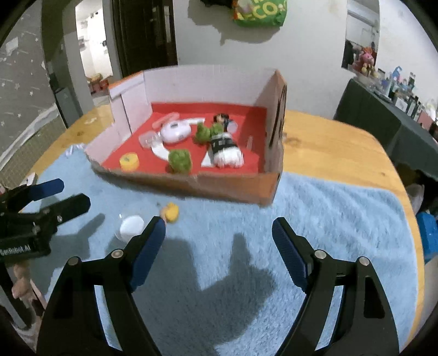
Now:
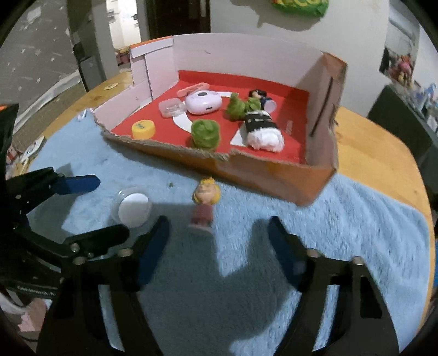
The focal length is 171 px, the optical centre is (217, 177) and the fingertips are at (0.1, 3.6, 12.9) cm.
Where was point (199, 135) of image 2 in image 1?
[175, 162]
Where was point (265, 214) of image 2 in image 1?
[234, 216]
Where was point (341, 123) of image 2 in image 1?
[301, 129]
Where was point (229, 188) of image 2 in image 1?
[204, 200]
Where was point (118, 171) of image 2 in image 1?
[113, 199]
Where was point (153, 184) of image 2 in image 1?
[144, 206]
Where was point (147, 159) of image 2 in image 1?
[136, 187]
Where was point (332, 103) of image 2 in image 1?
[280, 118]
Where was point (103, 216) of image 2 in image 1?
[107, 237]
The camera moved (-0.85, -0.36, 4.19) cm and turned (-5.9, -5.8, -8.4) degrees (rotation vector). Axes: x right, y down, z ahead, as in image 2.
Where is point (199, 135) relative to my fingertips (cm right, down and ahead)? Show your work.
Match in image 1: (175, 162)
Lens distortion: small
With the camera's turn undone = (175, 162) rotated by (5.9, 5.8, 8.4) degrees = (196, 140)
Shift in y = 140 − 135 = 5 px, too small to triangulate
Depth by eye ≈ 15.6 cm
Right of the camera ≈ -1.7 cm
Down from the camera ≈ -4.0 cm
From the fingertips = (right, down, depth) − fingertips = (-1.7, -4.0, 15.6) − (0.1, 3.6, 12.9) = (-1.8, -7.6, 2.7) cm
Between the fingers? no
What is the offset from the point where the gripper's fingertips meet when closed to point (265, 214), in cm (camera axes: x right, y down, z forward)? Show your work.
Match in image 1: (234, 216)
Lens distortion: too large to triangulate
Depth by eye ≈ 13.1 cm
Right of the camera = (x − centre x) × depth / focal length = (265 − 217) × 13.1 / 171 = 3.7 cm
Down from the camera = (y − centre y) × depth / focal length = (214 − 177) × 13.1 / 171 = 2.8 cm
From the fingertips = (right, down, depth) − fingertips = (3.7, 2.8, 13.1) − (0.1, 3.6, 12.9) = (3.6, -0.8, 0.2) cm
Between the fingers? maybe
